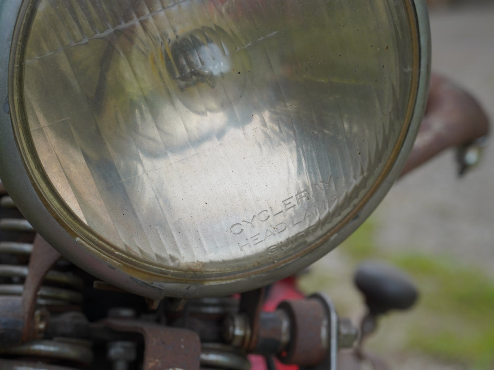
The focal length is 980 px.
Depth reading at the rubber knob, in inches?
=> 23.3 inches
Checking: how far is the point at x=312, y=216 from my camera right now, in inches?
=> 17.0 inches
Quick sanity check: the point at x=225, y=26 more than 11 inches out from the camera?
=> Yes
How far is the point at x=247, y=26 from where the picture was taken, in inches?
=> 16.4 inches
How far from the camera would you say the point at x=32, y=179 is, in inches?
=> 15.4 inches
